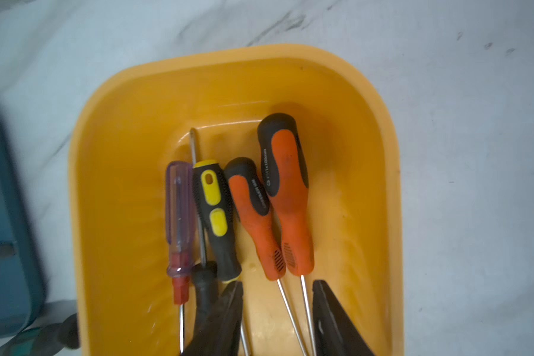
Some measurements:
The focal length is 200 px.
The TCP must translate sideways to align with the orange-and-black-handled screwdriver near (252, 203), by 1.7 cm to the left.
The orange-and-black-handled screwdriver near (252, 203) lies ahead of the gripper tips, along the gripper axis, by 4.8 cm.
